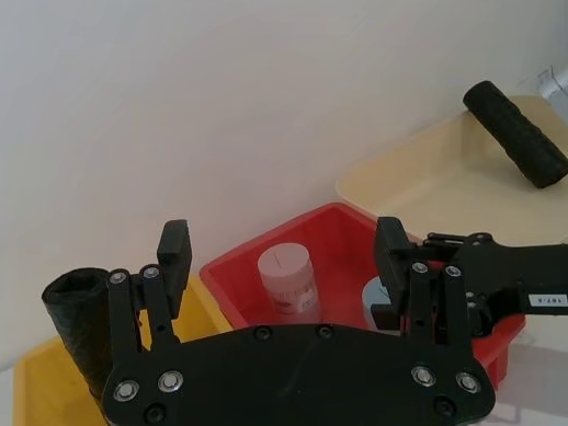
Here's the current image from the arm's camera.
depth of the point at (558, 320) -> 16.6in or so.
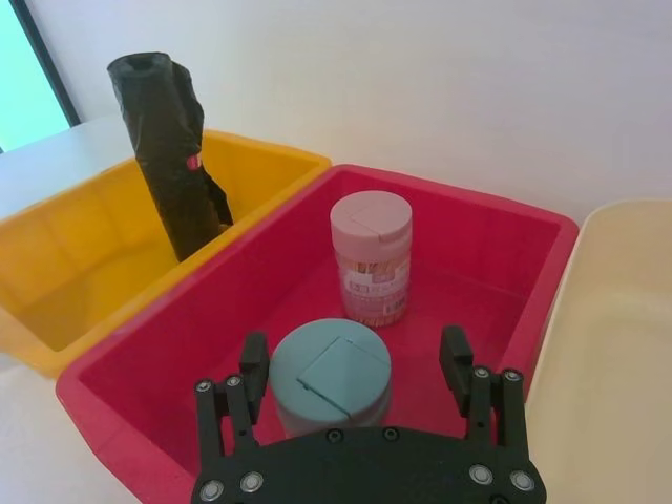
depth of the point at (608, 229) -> 10.0in or so.
